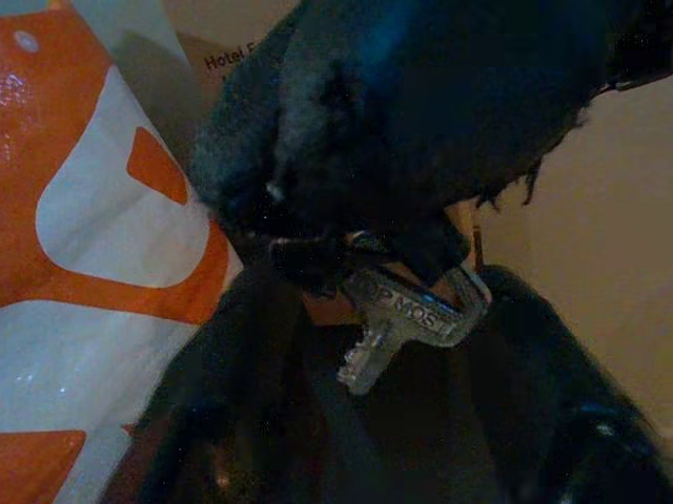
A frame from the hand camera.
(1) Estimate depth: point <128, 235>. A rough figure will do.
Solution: approximately 277 mm
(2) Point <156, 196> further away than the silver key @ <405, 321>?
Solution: yes
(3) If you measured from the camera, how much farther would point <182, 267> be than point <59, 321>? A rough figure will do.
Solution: approximately 80 mm
